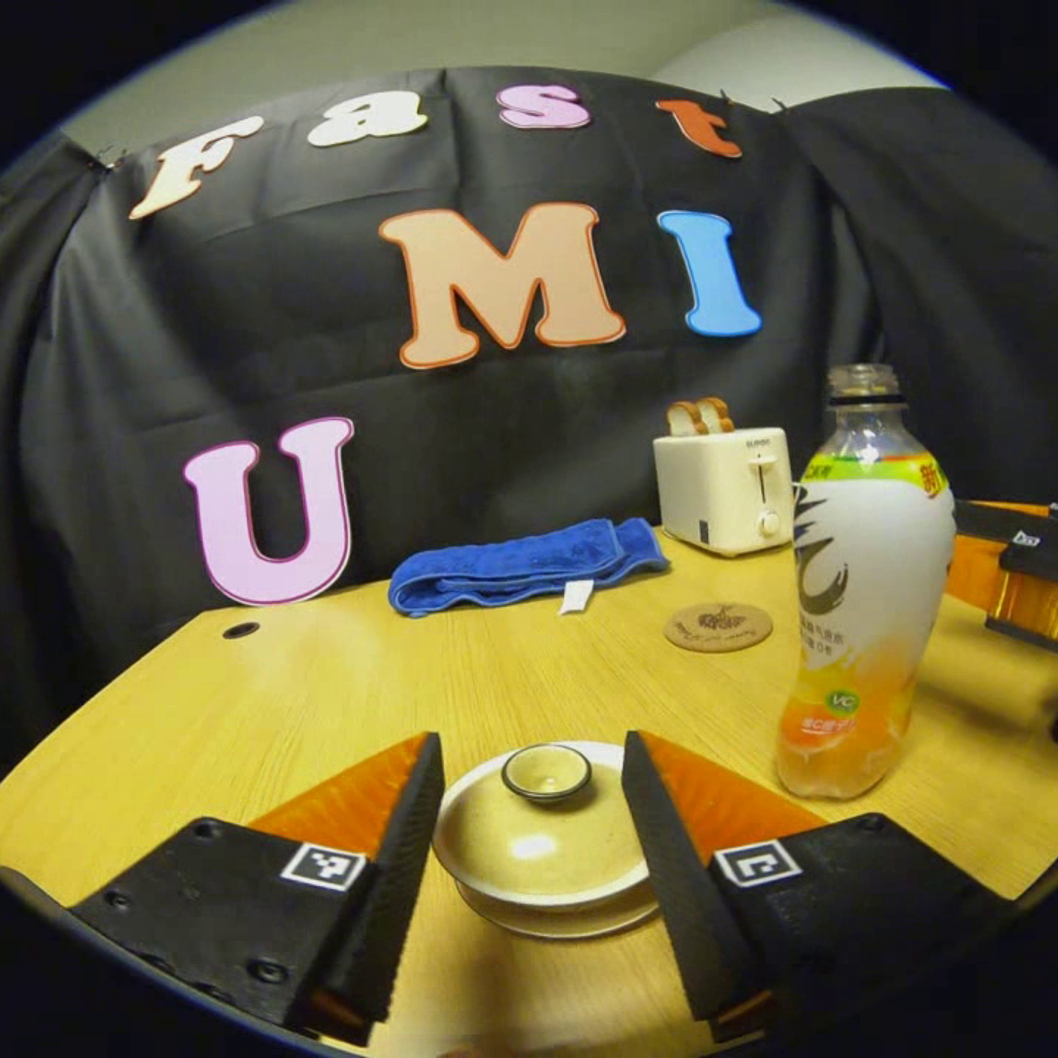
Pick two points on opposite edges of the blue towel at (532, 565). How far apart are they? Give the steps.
Actual size: about 34.4 cm
Opposite edges: (389, 592), (657, 542)
Apparent size = sqrt((657 - 389)^2 + (592 - 542)^2) = 273 px
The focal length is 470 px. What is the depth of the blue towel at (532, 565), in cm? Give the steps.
Depth = focal length * actual size / apparent size = 470 * 34.4 / 273 = 59.2 cm
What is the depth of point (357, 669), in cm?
38.2
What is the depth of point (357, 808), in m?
0.09
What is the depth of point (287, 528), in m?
0.66
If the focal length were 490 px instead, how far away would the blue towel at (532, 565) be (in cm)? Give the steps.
Depth = focal length * actual size / apparent size = 490 * 34.4 / 273 = 61.7 cm
